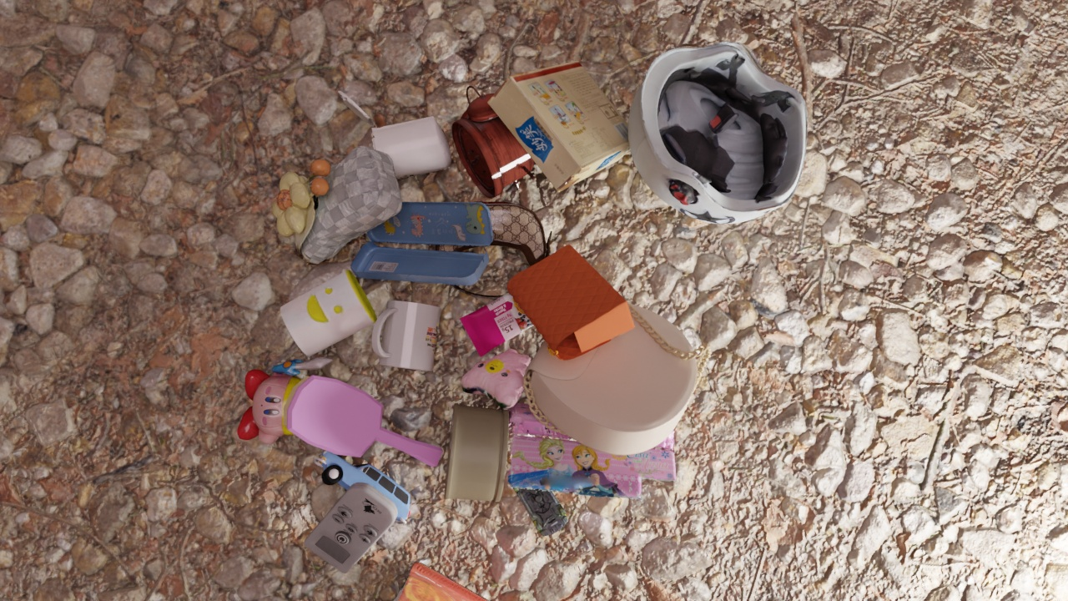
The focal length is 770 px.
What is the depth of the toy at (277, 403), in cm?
105.5
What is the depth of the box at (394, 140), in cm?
108.9
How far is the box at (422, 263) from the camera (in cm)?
105.2
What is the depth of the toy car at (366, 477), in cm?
105.2
